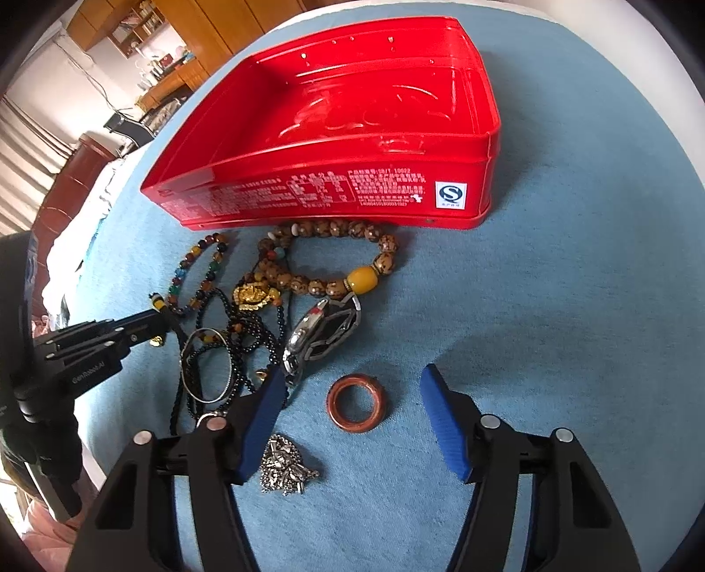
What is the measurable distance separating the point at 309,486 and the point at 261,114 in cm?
35.4

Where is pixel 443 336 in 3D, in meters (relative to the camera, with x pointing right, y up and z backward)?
(0.044, -0.018, -0.126)

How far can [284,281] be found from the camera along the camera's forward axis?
0.149 meters

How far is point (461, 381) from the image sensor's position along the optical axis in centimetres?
11.6

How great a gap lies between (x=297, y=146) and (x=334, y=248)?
6.8 cm

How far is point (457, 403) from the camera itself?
0.273ft

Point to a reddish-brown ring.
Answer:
(358,403)

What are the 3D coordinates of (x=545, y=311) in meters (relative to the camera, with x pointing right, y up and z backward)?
(0.099, -0.006, -0.114)

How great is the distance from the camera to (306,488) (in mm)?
116

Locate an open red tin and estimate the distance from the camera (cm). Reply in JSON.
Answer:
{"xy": [309, 194], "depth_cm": 13.8}

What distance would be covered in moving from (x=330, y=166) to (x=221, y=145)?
0.195m

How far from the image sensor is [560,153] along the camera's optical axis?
0.454 ft

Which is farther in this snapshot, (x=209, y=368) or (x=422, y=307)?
(x=209, y=368)

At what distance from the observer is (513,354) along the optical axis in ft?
0.370

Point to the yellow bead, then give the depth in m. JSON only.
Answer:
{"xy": [157, 304], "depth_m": 0.177}

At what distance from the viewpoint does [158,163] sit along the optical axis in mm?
165

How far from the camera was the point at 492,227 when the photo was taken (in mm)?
136

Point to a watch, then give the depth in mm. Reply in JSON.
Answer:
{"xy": [326, 330], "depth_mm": 127}

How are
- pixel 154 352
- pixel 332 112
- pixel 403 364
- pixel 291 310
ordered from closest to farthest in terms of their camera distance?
pixel 403 364 → pixel 291 310 → pixel 154 352 → pixel 332 112

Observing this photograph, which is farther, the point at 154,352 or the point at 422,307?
the point at 154,352

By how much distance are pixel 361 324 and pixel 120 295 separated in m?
0.283

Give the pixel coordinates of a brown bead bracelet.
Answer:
(335, 264)
